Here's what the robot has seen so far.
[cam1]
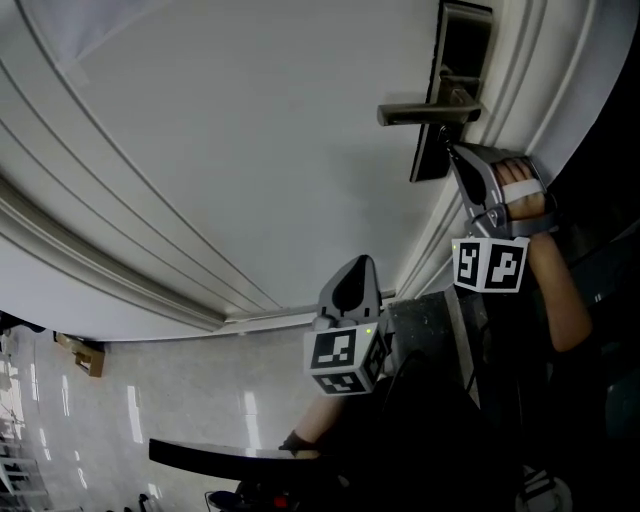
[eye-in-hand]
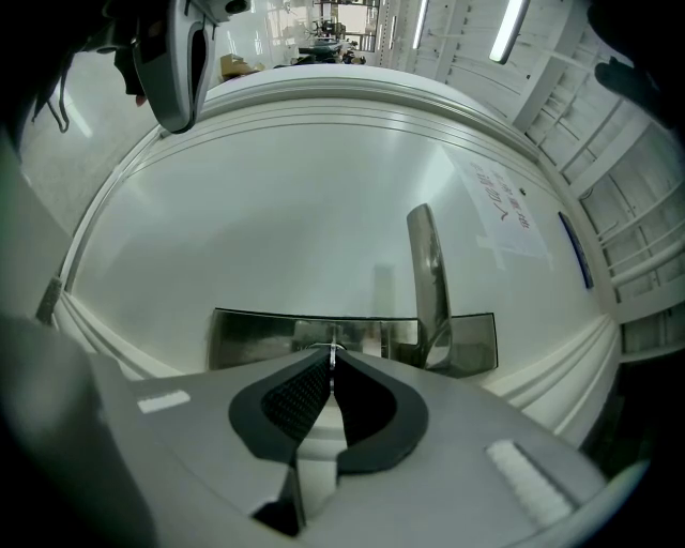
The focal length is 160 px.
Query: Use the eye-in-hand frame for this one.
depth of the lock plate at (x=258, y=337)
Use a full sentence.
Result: From the lens, the lock plate at (x=258, y=337) is about 0.137 metres away.
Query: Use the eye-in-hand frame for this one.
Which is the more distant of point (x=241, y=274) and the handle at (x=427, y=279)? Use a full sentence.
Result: Seen from the camera, of point (x=241, y=274) and the handle at (x=427, y=279) the further one is point (x=241, y=274).
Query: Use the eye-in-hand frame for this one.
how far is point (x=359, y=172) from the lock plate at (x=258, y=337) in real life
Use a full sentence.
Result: The 3D distance between the lock plate at (x=258, y=337) and point (x=359, y=172) comes to 0.268 metres.
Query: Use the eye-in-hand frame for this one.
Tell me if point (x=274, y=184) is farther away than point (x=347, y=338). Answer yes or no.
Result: yes
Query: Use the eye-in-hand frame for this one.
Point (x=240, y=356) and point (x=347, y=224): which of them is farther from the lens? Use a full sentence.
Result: Of point (x=240, y=356) and point (x=347, y=224), the more distant from the viewpoint is point (x=347, y=224).
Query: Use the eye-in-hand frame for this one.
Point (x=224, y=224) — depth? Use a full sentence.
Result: The distance between the camera and point (x=224, y=224) comes out to 0.195 metres.
